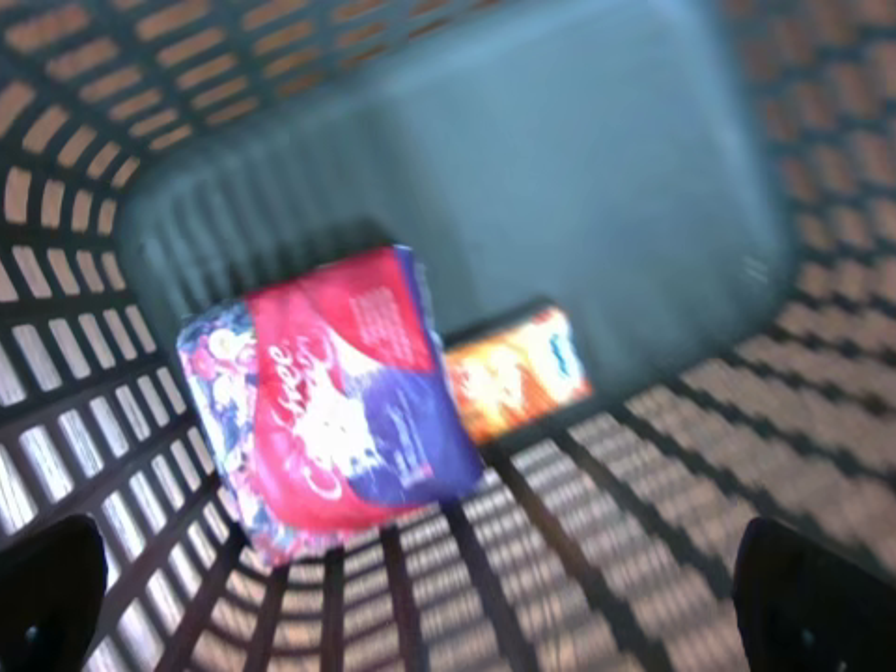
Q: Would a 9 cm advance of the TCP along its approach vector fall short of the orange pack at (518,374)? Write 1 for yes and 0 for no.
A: 1
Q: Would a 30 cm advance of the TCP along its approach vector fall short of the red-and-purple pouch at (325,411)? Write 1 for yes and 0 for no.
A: 0
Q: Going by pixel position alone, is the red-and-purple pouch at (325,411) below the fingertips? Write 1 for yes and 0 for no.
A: 0
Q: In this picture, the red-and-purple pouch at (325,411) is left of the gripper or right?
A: left
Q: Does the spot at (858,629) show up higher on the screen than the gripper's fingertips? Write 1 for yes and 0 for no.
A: 0
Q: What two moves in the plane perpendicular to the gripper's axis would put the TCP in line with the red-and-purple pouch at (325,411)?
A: 4.0 cm to the left, 8.5 cm down
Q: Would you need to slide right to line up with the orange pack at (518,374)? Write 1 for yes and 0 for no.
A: 1
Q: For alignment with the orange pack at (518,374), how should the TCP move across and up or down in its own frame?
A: 5.9 cm to the right, 9.2 cm down
